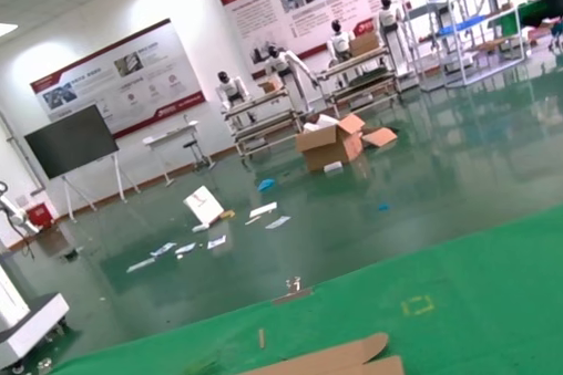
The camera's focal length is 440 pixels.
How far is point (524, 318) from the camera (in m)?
0.50
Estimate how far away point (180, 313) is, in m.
2.78
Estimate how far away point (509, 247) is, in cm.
64.1
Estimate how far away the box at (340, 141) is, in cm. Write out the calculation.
True size ≈ 63.4 cm
Endpoints: (304, 155), (361, 134)
Size in pixels = √((361 - 304)² + (155 - 134)²) = 61 px
Depth = focal length · true size / size in pixels = 440 · 63.4 / 61 = 457.3 cm
